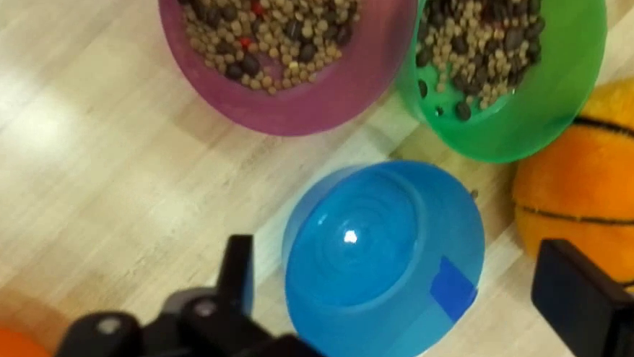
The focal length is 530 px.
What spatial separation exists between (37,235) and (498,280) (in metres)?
0.30

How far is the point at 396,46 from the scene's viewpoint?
0.28 m

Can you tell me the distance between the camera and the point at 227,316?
11.0 centimetres

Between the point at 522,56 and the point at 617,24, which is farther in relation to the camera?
the point at 617,24

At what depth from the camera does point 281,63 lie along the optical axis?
283 millimetres

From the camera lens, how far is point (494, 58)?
313 mm

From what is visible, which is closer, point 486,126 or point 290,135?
point 290,135

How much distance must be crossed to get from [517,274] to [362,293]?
5.01 inches

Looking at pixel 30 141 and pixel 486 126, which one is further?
pixel 486 126

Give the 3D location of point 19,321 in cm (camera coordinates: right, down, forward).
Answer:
(-15.5, 7.4, 26.9)

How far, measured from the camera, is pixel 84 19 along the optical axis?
24.8 cm

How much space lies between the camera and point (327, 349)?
299 millimetres

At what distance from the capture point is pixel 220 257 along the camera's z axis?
0.30 metres

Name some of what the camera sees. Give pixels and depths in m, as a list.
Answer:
- purple bowl [299,109]: 0.280 m
- blue bowl [371,330]: 0.321 m
- green bowl [570,62]: 0.304 m

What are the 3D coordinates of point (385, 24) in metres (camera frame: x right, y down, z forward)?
(0.036, -0.081, 0.284)

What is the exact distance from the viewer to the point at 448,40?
30.2 centimetres

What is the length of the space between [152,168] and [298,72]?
0.304 ft

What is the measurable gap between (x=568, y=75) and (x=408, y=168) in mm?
106
